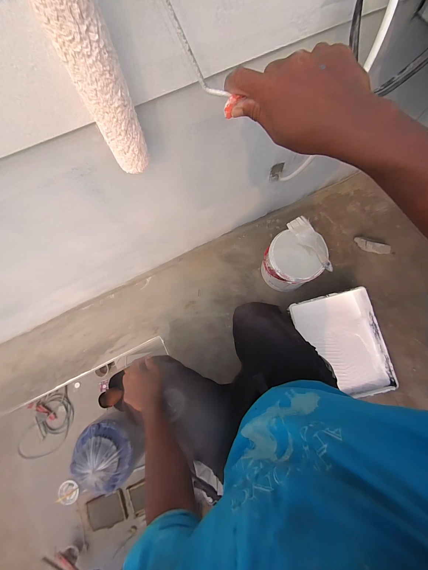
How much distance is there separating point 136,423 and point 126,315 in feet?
1.251

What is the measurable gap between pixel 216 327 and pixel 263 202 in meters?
0.504

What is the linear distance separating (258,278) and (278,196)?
0.323 meters

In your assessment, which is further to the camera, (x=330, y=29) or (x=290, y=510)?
(x=330, y=29)

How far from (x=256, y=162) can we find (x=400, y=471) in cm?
62.4

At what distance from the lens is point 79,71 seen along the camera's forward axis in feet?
0.721

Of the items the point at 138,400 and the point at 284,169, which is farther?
the point at 284,169

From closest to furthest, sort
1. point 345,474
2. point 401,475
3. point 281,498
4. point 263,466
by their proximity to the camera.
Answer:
point 401,475
point 345,474
point 281,498
point 263,466

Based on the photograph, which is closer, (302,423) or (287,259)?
(302,423)

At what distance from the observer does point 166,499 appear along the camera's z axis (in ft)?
1.255

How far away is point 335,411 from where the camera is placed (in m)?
0.259

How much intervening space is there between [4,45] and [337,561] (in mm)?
504

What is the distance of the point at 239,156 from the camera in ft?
1.730

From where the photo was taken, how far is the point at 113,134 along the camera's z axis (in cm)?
28.5

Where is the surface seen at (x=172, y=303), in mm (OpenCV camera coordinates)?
(-156, 72, 832)

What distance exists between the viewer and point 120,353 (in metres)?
0.813

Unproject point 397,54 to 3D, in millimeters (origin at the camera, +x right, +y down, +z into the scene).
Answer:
(373, -469, 447)

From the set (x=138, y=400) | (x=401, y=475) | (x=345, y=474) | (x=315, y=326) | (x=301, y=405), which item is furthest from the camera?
(x=315, y=326)

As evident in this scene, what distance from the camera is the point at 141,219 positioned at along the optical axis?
564 millimetres

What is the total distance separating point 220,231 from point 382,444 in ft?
2.484

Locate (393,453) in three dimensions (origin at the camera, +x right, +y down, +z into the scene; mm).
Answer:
(142, 134, 174)

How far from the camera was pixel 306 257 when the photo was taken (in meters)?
0.814

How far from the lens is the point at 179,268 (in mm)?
862
